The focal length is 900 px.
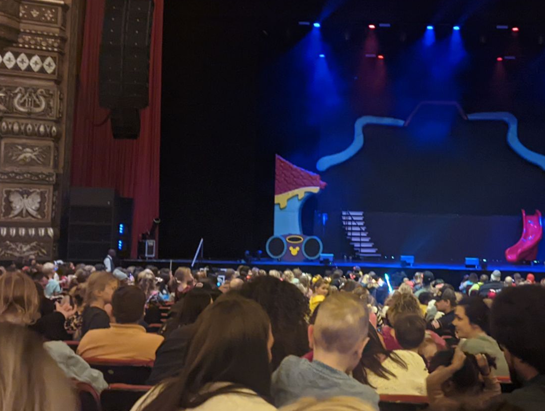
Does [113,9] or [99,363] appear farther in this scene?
[113,9]

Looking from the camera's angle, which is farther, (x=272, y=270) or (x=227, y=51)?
(x=227, y=51)

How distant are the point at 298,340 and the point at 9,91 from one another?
42.0 feet

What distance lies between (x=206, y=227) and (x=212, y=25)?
13.2 feet

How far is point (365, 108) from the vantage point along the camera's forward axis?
70.3ft

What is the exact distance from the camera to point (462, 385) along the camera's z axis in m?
3.60

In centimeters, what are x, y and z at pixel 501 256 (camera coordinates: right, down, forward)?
(539, 122, 2091)

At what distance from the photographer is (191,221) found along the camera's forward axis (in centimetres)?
1835

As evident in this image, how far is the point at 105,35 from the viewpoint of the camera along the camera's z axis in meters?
14.9

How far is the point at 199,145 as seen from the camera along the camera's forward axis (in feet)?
59.9

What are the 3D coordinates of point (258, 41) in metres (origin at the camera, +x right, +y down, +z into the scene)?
(-0.28, -3.35, 18.54)

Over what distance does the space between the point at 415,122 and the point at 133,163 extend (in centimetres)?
801

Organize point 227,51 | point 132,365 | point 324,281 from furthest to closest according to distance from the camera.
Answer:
1. point 227,51
2. point 324,281
3. point 132,365

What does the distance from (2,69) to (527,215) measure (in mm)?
12179

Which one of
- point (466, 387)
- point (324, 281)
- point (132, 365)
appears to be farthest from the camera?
point (324, 281)

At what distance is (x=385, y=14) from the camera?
1786 cm

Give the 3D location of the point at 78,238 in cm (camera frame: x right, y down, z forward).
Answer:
(-325, 55, 1580)

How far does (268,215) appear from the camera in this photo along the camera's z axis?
20700mm

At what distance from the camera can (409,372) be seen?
4456 mm

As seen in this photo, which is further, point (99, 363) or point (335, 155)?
point (335, 155)

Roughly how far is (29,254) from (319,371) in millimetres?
13055

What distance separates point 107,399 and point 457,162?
1852 centimetres

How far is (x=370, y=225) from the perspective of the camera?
2146 cm
